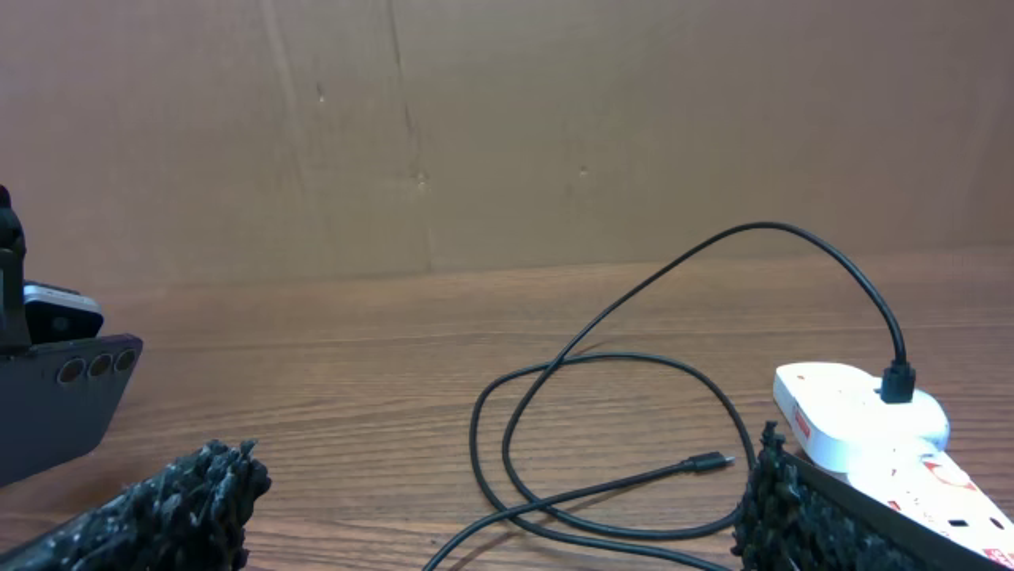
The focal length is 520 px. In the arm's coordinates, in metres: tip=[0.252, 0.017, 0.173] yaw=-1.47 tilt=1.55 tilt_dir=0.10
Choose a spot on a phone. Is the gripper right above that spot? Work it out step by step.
Phone: pixel (65, 379)
Where the gripper would land: below the image
Error right in the image ≈ -0.229 m
Error up in the image ≈ 0.139 m
Image right, in the arm's axes = (cos(yaw), sin(yaw)) = (cos(-1.47), sin(-1.47)) = (0.101, -0.995)
Image up, in the arm's axes = (-sin(yaw), cos(yaw)) = (0.995, 0.101)
Move = error right × image right + error up × image up = -0.229 × (0.101, -0.995) + 0.139 × (0.995, 0.101) = (0.115, 0.242) m
New position = tip + move = (0.252, 0.017) + (0.115, 0.242) = (0.367, 0.259) m
Distance to move = √(0.115² + 0.242²) = 0.268 m
Lined up (within 0.02 m)? 0.268 ≥ 0.02, so no
